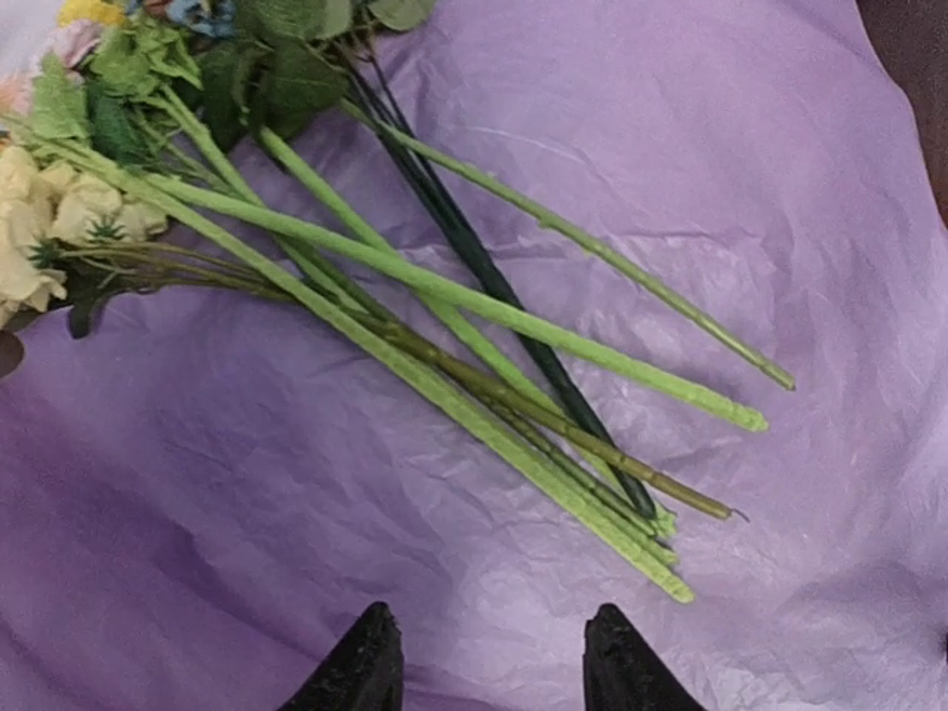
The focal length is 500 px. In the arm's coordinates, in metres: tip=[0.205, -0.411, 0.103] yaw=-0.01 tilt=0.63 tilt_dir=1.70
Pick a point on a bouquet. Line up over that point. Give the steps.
Bouquet: pixel (126, 117)
Spot straight below the gripper: (515, 560)
Gap right in the image ≈ -0.187 m
Gap up in the image ≈ 0.192 m
Image right, in the arm's axes = (cos(yaw), sin(yaw)) = (cos(-0.01), sin(-0.01)) = (1.000, -0.010)
Image up, in the arm's axes = (-sin(yaw), cos(yaw)) = (0.010, 1.000)
Move = gap right × image right + gap up × image up = -0.187 × (1.000, -0.010) + 0.192 × (0.010, 1.000) = (-0.185, 0.194) m
Goal = tip + move = (0.205, -0.411) + (-0.185, 0.194) = (0.020, -0.217) m
Length of the move = √((-0.185)² + 0.194²) = 0.268 m
Lined up to begin with (within 0.02 m)? 0.268 ≥ 0.02, so no
